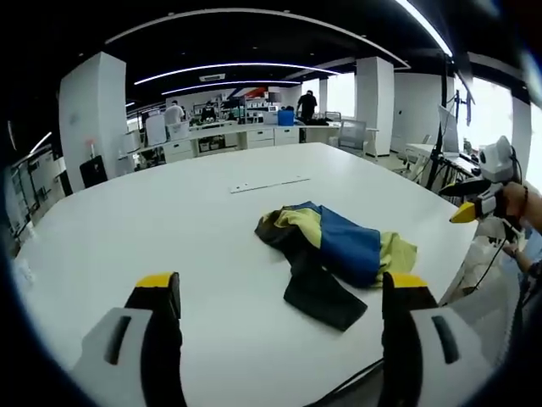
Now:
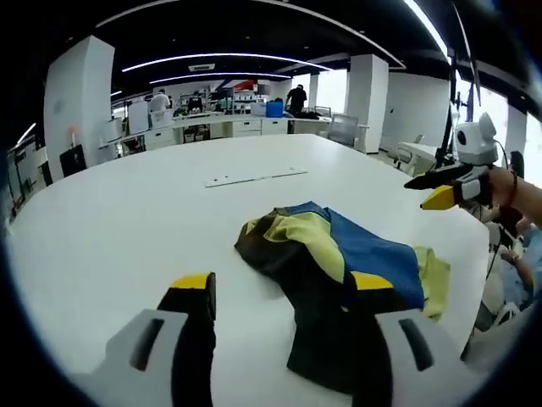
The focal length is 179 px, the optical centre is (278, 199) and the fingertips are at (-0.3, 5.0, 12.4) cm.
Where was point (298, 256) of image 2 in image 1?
[293, 233]
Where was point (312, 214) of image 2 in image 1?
[308, 210]
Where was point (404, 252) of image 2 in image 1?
[372, 234]
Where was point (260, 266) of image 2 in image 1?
[270, 241]
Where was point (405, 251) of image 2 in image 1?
[373, 234]
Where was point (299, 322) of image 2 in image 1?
[293, 273]
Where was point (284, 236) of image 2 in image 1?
[287, 223]
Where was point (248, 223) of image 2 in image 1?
[263, 216]
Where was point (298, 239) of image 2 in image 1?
[294, 223]
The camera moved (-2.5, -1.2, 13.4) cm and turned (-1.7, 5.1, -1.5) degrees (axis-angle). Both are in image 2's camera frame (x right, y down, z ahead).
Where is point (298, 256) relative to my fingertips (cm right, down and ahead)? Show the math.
Match in image 1: (293, 233)
Lens distortion: too large to triangulate
Depth ≈ 19.6 cm
Right of the camera ≈ 2.2 cm
Down from the camera ≈ 6.5 cm
From the fingertips = (right, down, depth) - fingertips = (2.2, 6.5, 19.6) - (-0.3, 5.0, 12.4) = (2.5, 1.5, 7.2) cm
Between the fingers? no
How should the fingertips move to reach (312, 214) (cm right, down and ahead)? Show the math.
Match in image 1: (308, 210)
Lens distortion: too large to triangulate
Depth ≈ 28.9 cm
Right of the camera = (x - centre x) * depth / focal length = (312 - 278) * 28.9 / 179 = 5.5 cm
Down from the camera = (y - centre y) * depth / focal length = (214 - 199) * 28.9 / 179 = 2.4 cm
From the fingertips = (right, down, depth) - fingertips = (5.5, 2.4, 28.9) - (-0.3, 5.0, 12.4) = (5.8, -2.6, 16.5) cm
Between the fingers? no
